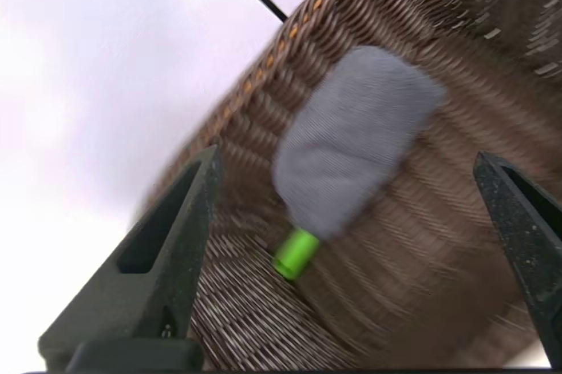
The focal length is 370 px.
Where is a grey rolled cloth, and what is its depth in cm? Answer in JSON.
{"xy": [354, 137], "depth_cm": 26.5}
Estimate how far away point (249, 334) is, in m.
0.238
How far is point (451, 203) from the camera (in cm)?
25.3
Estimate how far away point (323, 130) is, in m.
0.264
